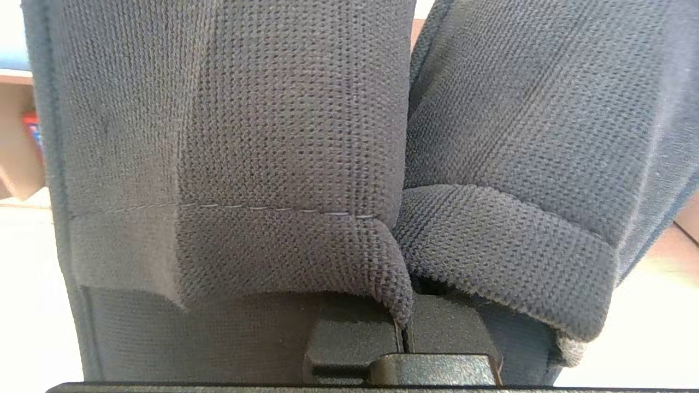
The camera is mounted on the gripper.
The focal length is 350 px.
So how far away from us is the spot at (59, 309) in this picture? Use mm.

772 millimeters

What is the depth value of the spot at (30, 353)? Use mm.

699 millimeters

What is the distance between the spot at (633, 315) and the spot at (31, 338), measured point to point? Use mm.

1387 millimeters

